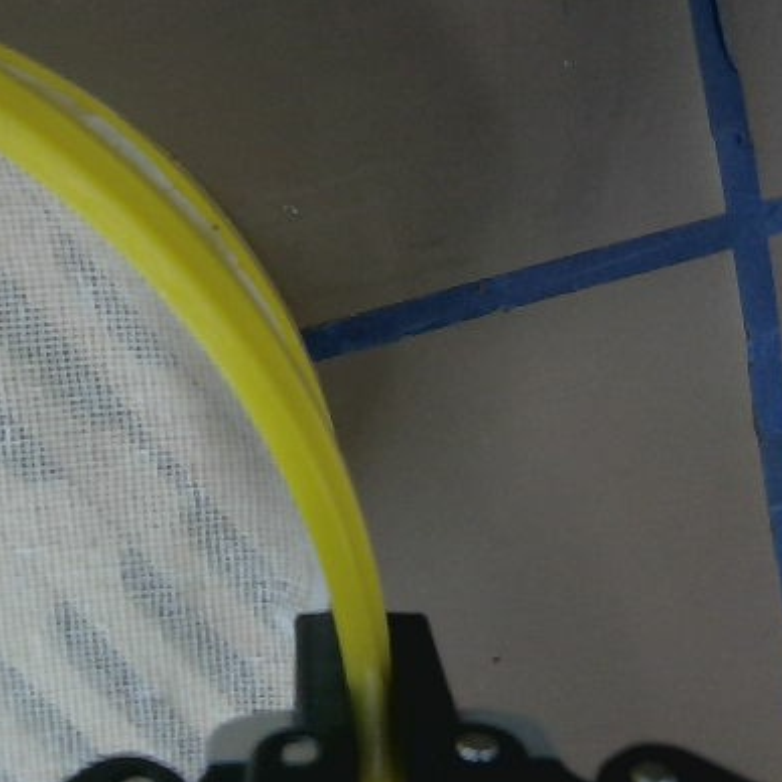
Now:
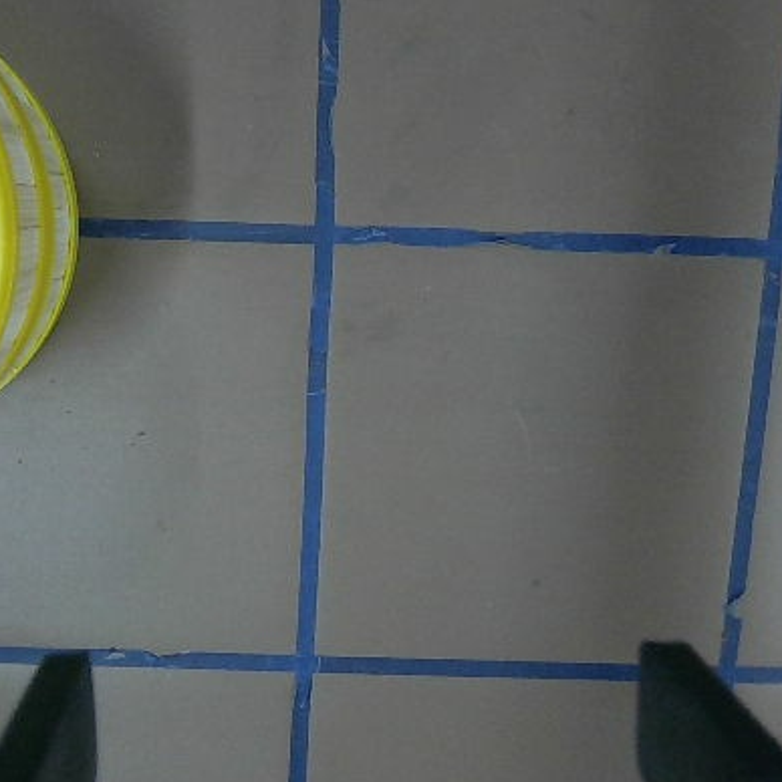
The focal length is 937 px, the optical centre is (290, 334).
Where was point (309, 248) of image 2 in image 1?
[724, 259]
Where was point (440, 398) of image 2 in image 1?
out of view
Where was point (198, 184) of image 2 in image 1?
[493, 205]
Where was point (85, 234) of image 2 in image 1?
[310, 360]
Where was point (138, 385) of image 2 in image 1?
[470, 586]
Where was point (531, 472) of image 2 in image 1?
out of view
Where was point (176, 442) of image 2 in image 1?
[559, 656]
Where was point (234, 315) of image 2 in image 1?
[613, 417]
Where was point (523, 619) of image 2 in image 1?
out of view
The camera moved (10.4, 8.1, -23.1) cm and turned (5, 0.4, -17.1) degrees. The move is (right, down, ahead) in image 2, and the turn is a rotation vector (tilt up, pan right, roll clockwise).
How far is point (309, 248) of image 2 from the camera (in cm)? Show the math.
In image 1: (724, 259)
Lens distortion: small
With the camera's turn undone = (724, 259) rotated by (-5, -0.4, 17.1) degrees = (708, 470)
Shift in x = 708 − 309 = 399 px
Pixels from centre = 708 − 290 = 418 px
Depth = (focal length × move right − pixels from centre × move ahead) / shift = (937 × 10.4 − 418 × (-23.1)) / 399 = (9744.8 − (-9655.8)) / 399 = 19400.6 / 399 = 48.6 cm
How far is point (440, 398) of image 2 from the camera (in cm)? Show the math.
In image 1: out of view, so can't triangulate
Estimated depth ≈ 49.9 cm
